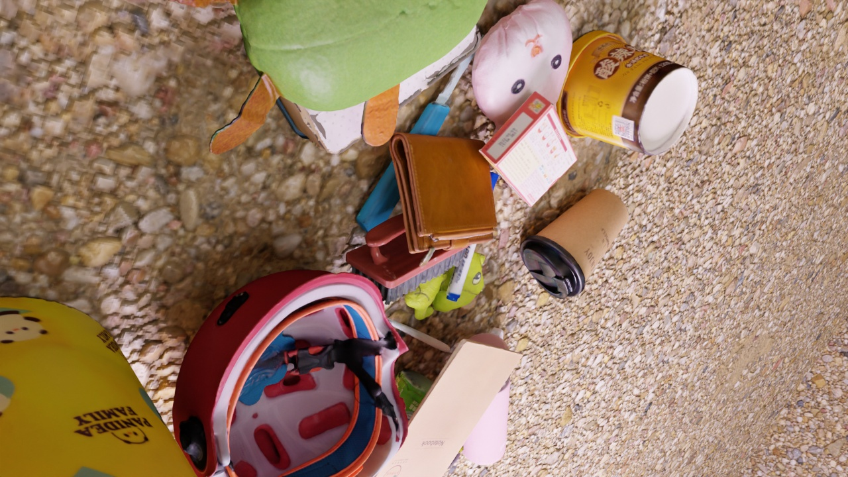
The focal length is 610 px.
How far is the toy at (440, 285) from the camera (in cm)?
68.8
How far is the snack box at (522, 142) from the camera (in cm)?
63.2
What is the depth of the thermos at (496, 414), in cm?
82.4
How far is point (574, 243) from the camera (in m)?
0.710
